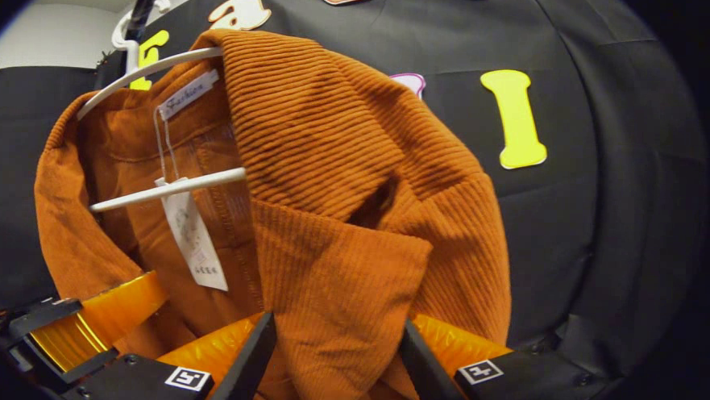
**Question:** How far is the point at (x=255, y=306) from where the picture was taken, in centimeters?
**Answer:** about 15.2 cm

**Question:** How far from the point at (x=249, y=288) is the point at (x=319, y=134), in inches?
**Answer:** about 4.7 in

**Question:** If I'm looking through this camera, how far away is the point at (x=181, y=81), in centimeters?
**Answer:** about 12.6 cm

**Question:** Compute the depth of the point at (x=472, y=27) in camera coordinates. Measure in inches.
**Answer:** about 19.9 in

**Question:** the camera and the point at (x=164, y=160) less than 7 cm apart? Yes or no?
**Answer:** no

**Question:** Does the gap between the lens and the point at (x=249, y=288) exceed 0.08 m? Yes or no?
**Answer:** yes

